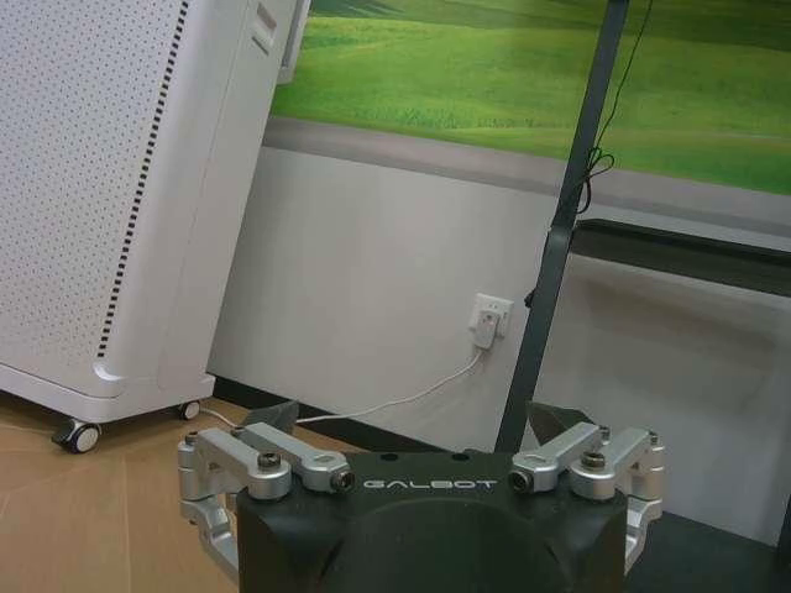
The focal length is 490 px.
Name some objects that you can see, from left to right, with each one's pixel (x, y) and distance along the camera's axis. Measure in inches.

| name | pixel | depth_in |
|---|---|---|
| white air purifier | [131, 131] | 30.9 |
| white wall socket | [483, 303] | 43.4 |
| white power plug | [485, 331] | 42.1 |
| black cable | [597, 155] | 41.9 |
| black metal rack | [689, 551] | 31.0 |

